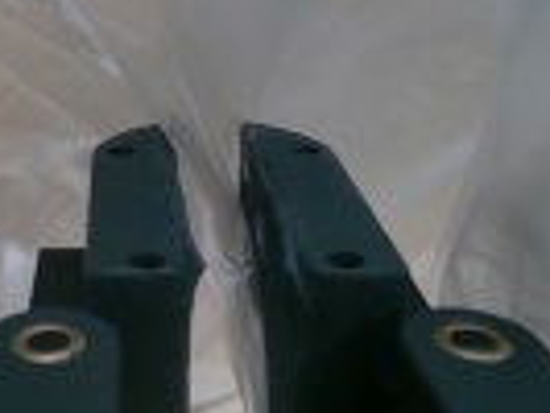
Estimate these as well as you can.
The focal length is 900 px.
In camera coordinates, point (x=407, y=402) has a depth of 7.4 centimetres.
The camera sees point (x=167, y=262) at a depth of 8.0 centimetres.
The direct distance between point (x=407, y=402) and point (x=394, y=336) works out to 0.6 centimetres.
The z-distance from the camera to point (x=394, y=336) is 7.8 centimetres.
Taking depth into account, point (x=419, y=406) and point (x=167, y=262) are 2.4 centimetres apart.
